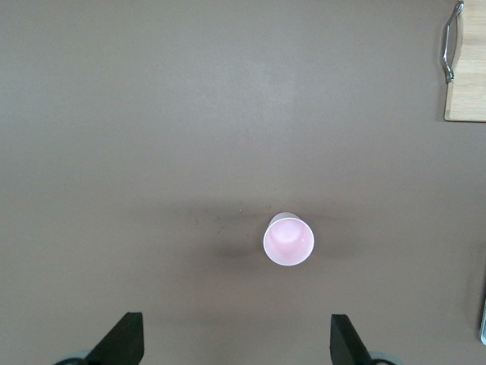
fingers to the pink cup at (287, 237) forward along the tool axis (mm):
397
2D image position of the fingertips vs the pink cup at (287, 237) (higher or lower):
lower
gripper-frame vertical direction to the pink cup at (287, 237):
down
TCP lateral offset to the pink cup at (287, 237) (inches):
2.4 right
